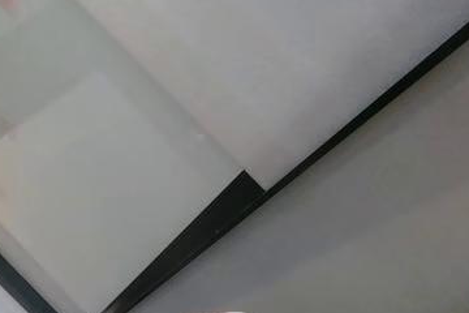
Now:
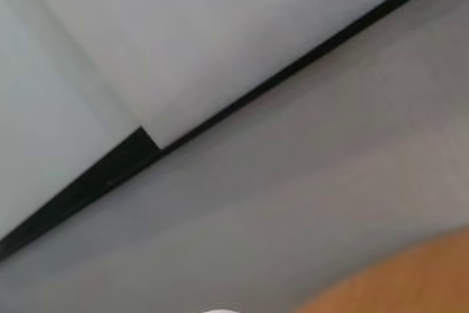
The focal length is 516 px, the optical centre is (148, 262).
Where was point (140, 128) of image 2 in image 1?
[243, 172]
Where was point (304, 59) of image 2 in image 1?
[412, 74]
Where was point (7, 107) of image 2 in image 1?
[113, 170]
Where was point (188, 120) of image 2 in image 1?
[292, 157]
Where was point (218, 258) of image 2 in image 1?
[339, 300]
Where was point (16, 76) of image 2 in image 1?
[119, 139]
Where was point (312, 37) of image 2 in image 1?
[418, 50]
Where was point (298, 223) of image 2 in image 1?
[428, 253]
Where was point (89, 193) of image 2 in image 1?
[197, 244]
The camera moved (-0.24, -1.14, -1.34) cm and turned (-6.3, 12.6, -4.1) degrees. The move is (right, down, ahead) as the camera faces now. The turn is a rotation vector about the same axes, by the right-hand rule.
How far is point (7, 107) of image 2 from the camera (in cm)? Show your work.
Same point in image 1: (113, 170)
Lens distortion: small
Without the rotation = (113, 170) rotated by (6.3, -12.6, 4.1) degrees = (2, 98)
Parallax in y = 98 - 107 = -9 px, too small to triangulate
Estimated depth ≈ 100.2 cm
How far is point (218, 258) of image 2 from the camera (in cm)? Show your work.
Same point in image 1: (339, 300)
Lens distortion: small
Without the rotation = (339, 300) rotated by (6.3, -12.6, 4.1) degrees = (216, 251)
Parallax in y = 251 - 258 = -7 px, too small to triangulate
Estimated depth ≈ 88.8 cm
